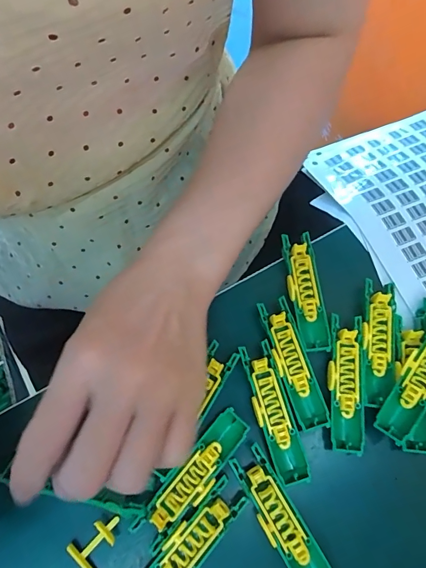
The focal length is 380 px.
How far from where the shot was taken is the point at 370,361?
0.755ft

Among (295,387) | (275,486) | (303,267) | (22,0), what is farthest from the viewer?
(303,267)

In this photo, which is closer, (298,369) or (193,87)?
(298,369)

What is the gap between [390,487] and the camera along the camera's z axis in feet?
0.738

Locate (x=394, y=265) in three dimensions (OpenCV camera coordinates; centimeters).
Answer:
(12.3, -1.2, 26.1)

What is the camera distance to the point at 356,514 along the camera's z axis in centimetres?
23.0

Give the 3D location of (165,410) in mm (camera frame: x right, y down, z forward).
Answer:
(-21, 56, 169)

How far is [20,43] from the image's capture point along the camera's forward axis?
150mm

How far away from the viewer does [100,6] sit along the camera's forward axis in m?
0.151

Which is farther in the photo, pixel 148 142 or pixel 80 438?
pixel 148 142

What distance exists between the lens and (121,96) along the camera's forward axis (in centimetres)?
23.5

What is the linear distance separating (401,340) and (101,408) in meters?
0.176

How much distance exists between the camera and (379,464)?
226mm

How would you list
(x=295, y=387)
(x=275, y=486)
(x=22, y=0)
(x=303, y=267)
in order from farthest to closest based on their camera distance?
(x=303, y=267) → (x=295, y=387) → (x=275, y=486) → (x=22, y=0)

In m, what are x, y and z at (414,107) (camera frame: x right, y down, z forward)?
(0.327, -0.286, 0.624)

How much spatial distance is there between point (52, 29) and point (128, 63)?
0.067 meters

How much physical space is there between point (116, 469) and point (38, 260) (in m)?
0.212

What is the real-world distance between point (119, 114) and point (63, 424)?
0.182 meters

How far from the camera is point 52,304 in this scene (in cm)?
33.5

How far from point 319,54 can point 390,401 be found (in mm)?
210

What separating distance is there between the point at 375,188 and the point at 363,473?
0.195m

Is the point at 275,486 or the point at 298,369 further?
the point at 298,369

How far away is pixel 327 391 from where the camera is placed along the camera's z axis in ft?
0.735
